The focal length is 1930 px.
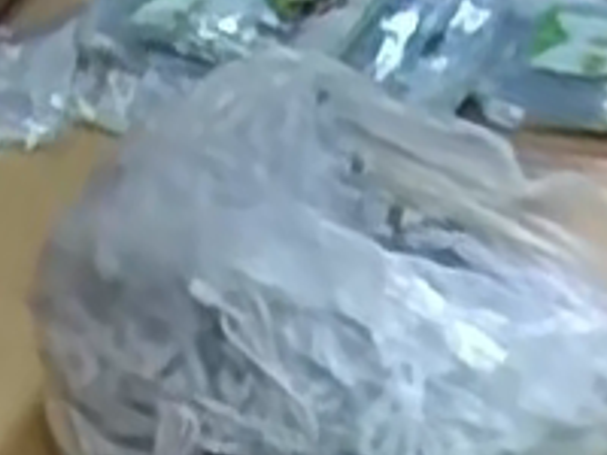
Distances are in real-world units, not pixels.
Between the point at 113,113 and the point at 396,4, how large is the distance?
0.732ft

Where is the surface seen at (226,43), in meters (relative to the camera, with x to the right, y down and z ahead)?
(-0.059, -0.139, 1.469)

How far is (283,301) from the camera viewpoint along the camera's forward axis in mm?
904

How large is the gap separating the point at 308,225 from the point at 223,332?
64 millimetres

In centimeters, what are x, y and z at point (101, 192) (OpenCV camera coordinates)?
(-10.5, -1.8, 100.6)

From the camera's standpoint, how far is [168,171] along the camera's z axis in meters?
1.00

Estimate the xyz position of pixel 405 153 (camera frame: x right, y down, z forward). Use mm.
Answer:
(58, -42, 1097)

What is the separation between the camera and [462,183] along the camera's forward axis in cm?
109.5

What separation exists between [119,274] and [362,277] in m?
0.13

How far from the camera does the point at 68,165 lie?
1362 mm

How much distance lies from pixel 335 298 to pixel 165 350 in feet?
0.30

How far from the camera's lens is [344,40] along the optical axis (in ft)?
4.78

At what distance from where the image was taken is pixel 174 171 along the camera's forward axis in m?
1.00

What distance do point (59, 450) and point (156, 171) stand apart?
0.513 ft

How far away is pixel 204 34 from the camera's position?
1.48 m

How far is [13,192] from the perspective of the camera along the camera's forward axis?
1326 mm

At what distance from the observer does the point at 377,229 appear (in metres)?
1.08
